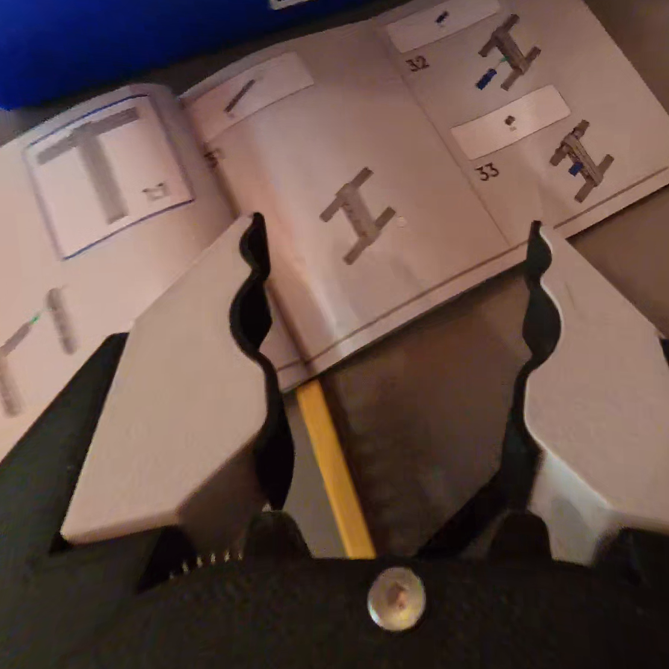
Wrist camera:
- Can you see whether the instruction booklet at (366, 140) or the point at (568, 424) is farther from the camera? Reply in plain English.
- The instruction booklet at (366, 140), by depth.
- Estimate how far the point at (498, 600) lies from the instruction booklet at (366, 140) in the physical scene. Roughly is fine. Reply in plain English.
- Estimated: 0.17 m.
- How far back from the lens is the point at (291, 115)? Roughly is fine. Reply in plain English.
- Somewhere near 0.19 m.
- How far does the camera sit from the point at (255, 199)? Roughly is fine. Reply in plain English.
- 0.19 m.
- need distance the point at (255, 199) to the point at (391, 520)
Roughly is fine. Reply in plain English.
- ~0.13 m
- How far into the scene is the point at (498, 600), counting from the camera? Roughly is fine. Reply in plain English.
- About 0.05 m.
- Tell me how far into the scene the point at (391, 520) sits, measured from the camera. Roughly is fine. Reply in plain English.
- The depth is 0.18 m.
